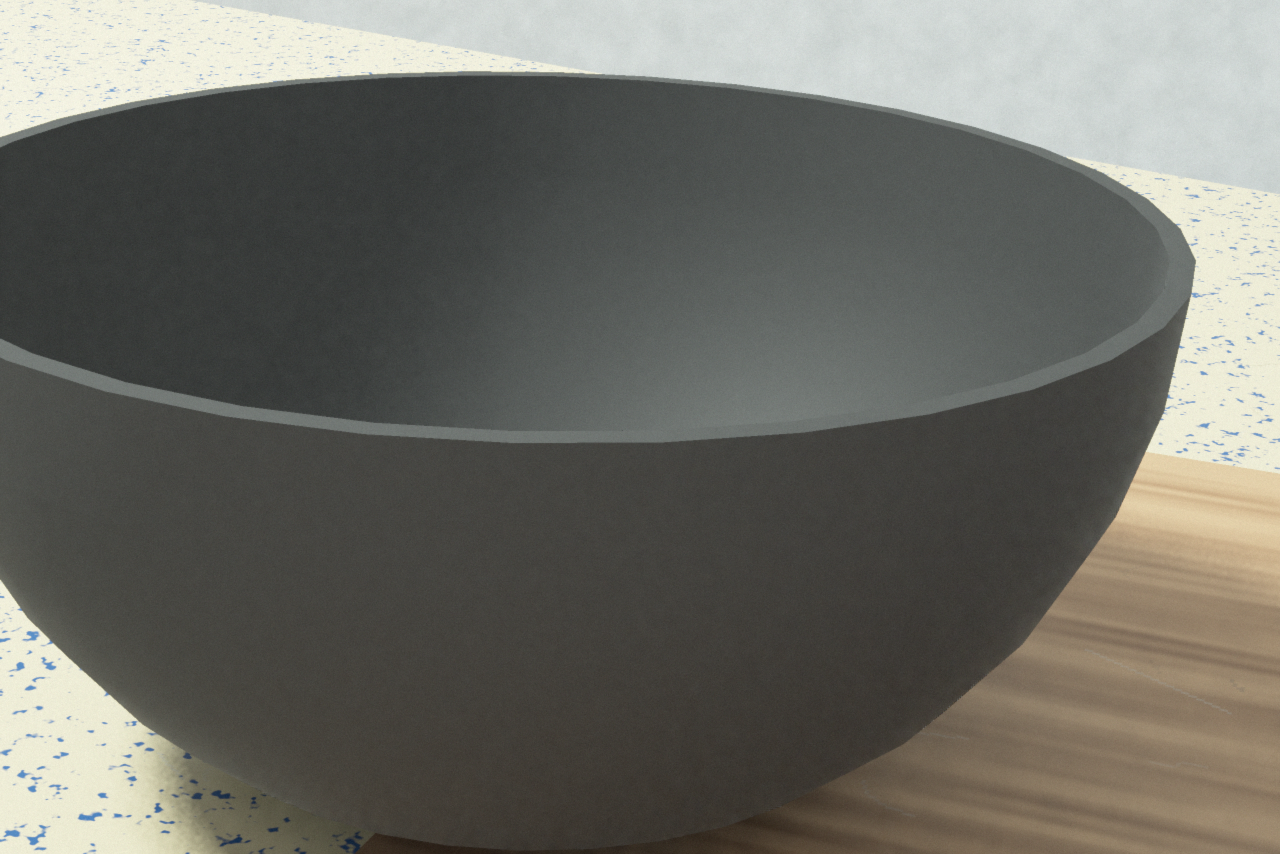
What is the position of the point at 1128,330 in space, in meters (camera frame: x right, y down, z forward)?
(0.052, -0.010, 0.248)

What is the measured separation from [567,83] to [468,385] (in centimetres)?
4.8

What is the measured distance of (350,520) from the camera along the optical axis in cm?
21.7

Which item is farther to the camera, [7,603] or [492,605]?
[7,603]

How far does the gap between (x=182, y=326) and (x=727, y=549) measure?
0.456 ft

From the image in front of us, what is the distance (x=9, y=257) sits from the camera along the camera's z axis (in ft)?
1.008

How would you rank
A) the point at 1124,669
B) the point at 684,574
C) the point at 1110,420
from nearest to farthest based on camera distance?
1. the point at 684,574
2. the point at 1110,420
3. the point at 1124,669

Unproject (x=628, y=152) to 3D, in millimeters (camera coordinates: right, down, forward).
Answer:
(-2, -42, 357)

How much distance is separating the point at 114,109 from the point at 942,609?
0.150m

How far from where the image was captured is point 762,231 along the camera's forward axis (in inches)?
13.87

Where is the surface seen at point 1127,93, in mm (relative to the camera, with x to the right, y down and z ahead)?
(779, -533, 3730)

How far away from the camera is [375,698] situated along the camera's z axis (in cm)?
23.0

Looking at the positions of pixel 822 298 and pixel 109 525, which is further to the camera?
pixel 822 298

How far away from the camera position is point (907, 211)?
339mm

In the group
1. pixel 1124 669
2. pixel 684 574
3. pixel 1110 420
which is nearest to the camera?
pixel 684 574

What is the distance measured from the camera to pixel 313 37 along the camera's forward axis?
2.340 ft

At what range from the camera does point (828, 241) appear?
1.140 ft

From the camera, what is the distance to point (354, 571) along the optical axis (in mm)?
219

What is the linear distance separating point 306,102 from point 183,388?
47 mm

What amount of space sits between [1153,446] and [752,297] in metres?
0.096

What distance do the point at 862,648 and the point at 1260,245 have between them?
1.069ft

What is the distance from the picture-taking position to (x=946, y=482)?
22.8 centimetres
